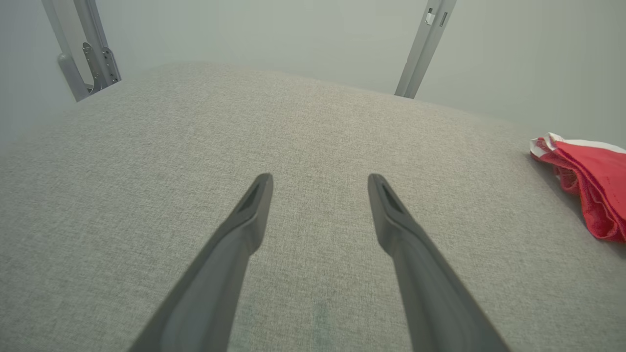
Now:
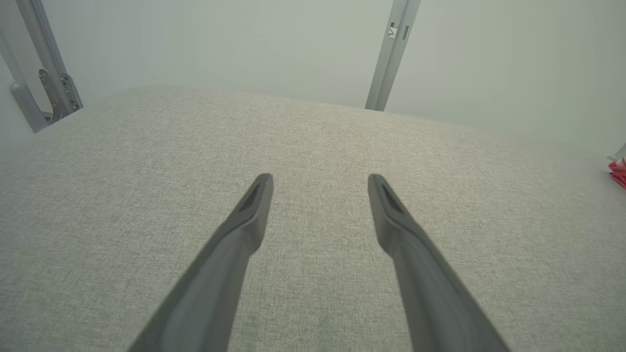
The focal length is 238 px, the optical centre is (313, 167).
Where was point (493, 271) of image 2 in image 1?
[520, 259]
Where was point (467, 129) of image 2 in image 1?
[503, 122]
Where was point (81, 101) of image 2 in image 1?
[120, 75]
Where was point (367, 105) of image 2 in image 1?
[398, 89]
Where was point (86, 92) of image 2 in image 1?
[125, 67]
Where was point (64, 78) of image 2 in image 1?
[106, 52]
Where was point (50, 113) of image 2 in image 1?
[91, 85]
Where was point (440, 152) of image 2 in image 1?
[473, 142]
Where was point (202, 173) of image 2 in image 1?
[240, 143]
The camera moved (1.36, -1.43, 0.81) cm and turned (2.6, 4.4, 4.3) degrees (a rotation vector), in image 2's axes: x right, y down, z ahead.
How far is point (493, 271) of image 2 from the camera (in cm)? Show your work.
In image 1: (520, 259)
Lens distortion: too large to triangulate
Depth by eye ≈ 20.0 cm
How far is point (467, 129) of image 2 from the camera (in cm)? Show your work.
In image 1: (503, 122)
Lens distortion: small
Without the rotation = (503, 122) rotated by (-2.6, -4.4, -4.3) degrees = (470, 123)
Shift in y = 123 - 129 = -6 px, too small to triangulate
Depth by eye ≈ 45.9 cm
